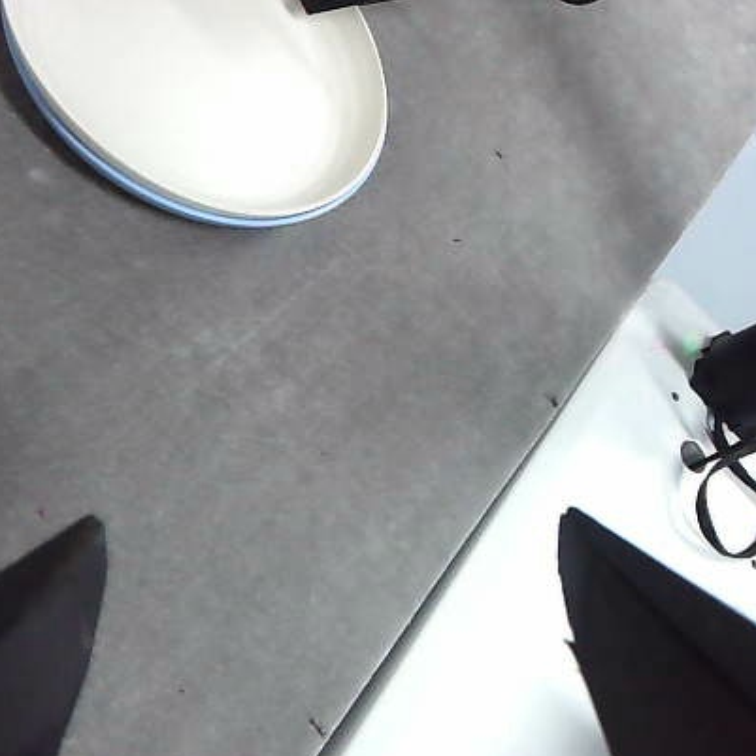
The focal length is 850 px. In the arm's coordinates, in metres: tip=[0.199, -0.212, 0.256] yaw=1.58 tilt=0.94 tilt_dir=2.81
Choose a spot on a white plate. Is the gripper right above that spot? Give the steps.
White plate: pixel (166, 48)
Where the gripper would land: (70, 701)
Offset right in the image ≈ 0.003 m
Offset up in the image ≈ 0.308 m
Image right, in the arm's axes = (cos(yaw), sin(yaw)) = (cos(1.58), sin(1.58)) = (-0.009, 1.000)
Image up, in the arm's axes = (-sin(yaw), cos(yaw)) = (-1.000, -0.009)
Move = offset right × image right + offset up × image up = 0.003 × (-0.009, 1.000) + 0.308 × (-1.000, -0.009) = (-0.308, 0.000) m
New position = tip + move = (0.199, -0.212) + (-0.308, 0.000) = (-0.109, -0.212) m
Distance to move = √((-0.308)² + 0.000²) = 0.308 m
Lined up (within 0.02 m)? 0.308 ≥ 0.02, so no
